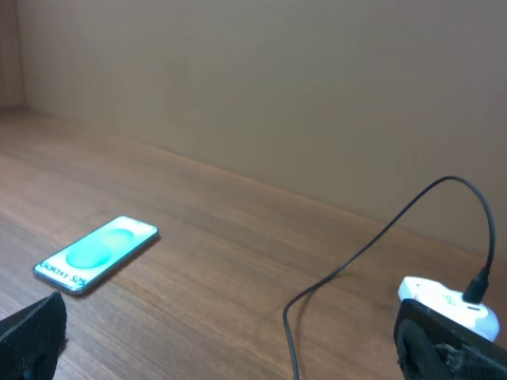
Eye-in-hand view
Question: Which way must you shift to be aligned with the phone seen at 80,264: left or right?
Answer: Left.

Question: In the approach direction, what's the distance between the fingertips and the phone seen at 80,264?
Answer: 23.4 cm.

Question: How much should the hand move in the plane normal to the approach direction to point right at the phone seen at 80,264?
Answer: 16.7 cm to the left, then 16.0 cm down.

